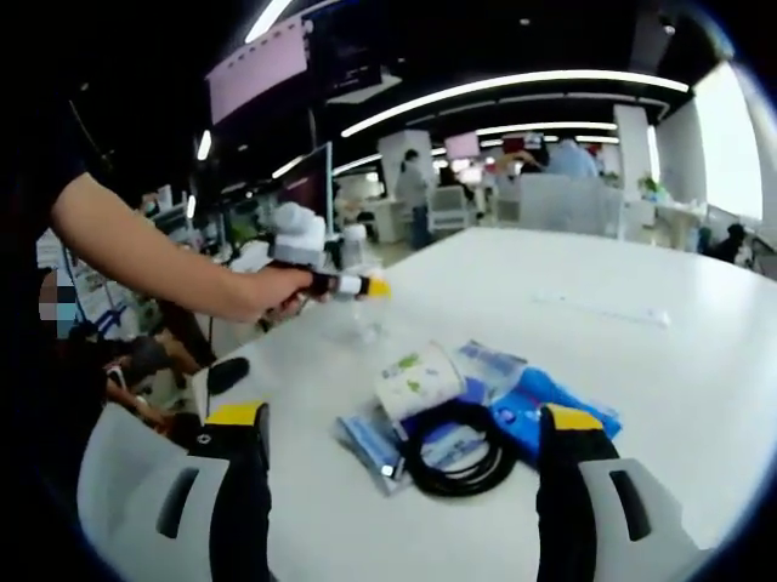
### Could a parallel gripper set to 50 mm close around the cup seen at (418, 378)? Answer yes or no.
no

